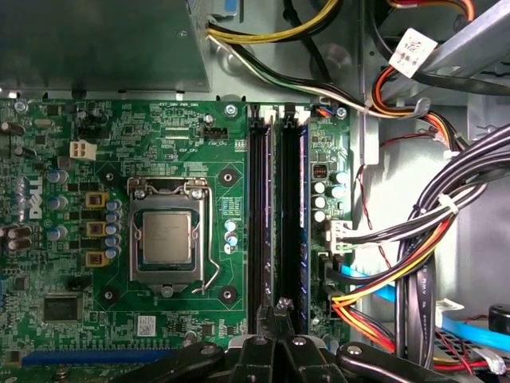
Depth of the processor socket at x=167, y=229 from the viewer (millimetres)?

196 millimetres

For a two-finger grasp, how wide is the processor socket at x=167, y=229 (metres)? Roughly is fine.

0.03 metres

